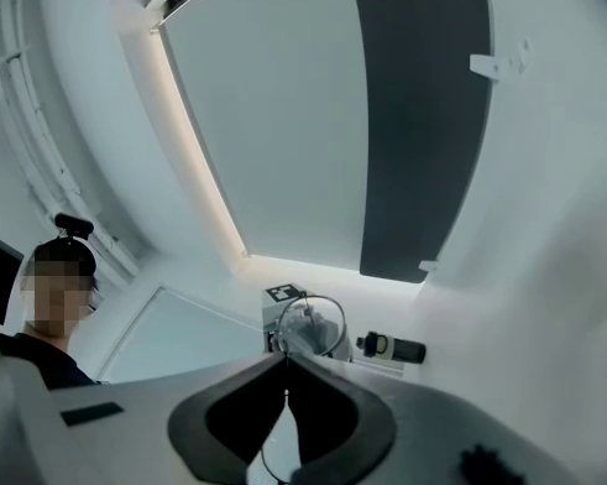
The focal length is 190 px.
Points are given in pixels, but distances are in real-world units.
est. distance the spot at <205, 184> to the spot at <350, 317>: 0.998 meters
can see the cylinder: Yes
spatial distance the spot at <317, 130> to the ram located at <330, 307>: Not in view
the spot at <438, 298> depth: 0.499 meters
